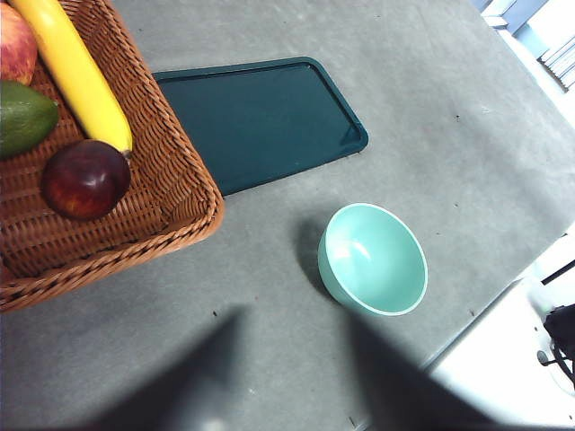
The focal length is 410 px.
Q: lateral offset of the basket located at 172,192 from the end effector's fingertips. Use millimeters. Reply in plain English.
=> The side offset from the fingertips to the basket located at 172,192 works out to 113mm left.
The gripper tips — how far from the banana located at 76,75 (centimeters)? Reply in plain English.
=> The straight-line distance between the gripper tips and the banana located at 76,75 is 34.2cm.
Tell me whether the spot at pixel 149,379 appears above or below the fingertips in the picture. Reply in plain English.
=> In the picture, the spot at pixel 149,379 is below the fingertips.
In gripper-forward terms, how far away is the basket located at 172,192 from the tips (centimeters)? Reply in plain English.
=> Projected onto the approach axis, the distance from the fingertips to the basket located at 172,192 comes to 25.2cm.
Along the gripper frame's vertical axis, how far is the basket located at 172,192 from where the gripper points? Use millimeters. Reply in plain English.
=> The up/down move of the end effector in its own frame that lines it up with the basket located at 172,192 is 40mm down.
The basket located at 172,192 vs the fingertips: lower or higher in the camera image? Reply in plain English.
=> In the camera image, the basket located at 172,192 appears higher than the fingertips.
